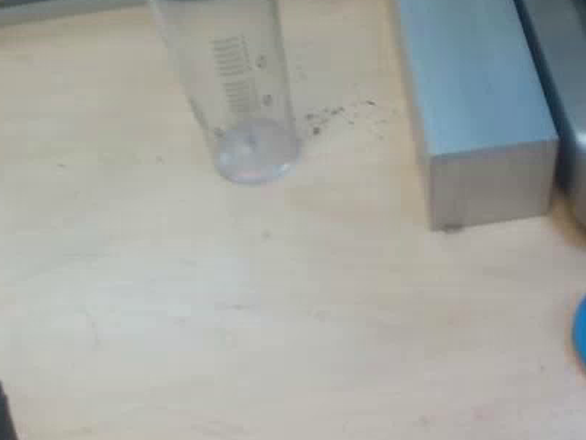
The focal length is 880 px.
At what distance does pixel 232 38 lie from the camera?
0.331 m

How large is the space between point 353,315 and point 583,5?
0.162m

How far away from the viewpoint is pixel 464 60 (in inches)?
14.38

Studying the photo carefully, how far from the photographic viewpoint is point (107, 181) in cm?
42.0

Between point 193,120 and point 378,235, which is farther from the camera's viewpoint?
point 193,120

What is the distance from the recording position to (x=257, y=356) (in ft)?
1.157

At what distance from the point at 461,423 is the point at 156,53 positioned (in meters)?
0.256

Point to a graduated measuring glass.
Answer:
(222, 51)

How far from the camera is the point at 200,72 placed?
0.347m

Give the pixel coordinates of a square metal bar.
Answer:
[471, 66]

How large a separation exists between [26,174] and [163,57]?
0.094 m

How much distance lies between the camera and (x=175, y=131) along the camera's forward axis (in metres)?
0.434

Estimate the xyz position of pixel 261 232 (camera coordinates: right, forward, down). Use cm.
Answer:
(-1.4, 38.9, 0.5)

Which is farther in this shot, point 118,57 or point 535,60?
point 118,57

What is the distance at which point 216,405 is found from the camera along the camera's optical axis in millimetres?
342

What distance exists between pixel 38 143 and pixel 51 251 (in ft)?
0.224

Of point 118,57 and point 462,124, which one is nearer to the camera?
point 462,124

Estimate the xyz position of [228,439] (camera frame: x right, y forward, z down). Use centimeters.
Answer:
(-2.4, 33.3, 8.2)

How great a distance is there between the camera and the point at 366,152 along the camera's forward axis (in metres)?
0.409
